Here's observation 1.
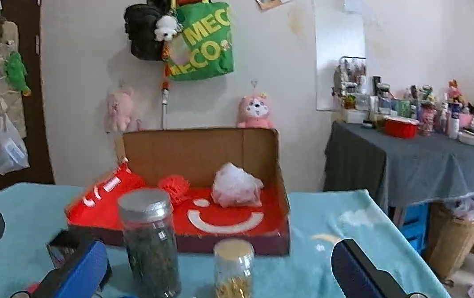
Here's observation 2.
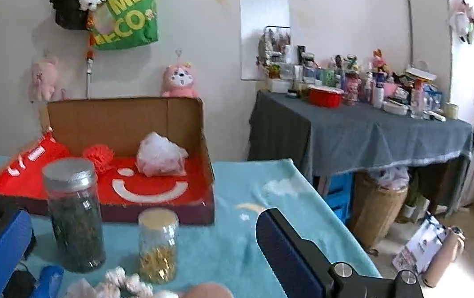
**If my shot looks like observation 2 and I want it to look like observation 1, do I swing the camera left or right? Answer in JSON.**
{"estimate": "left"}

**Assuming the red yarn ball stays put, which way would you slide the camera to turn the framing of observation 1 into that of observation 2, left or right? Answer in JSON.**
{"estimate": "right"}

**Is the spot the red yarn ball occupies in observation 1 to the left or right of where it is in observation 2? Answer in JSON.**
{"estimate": "right"}

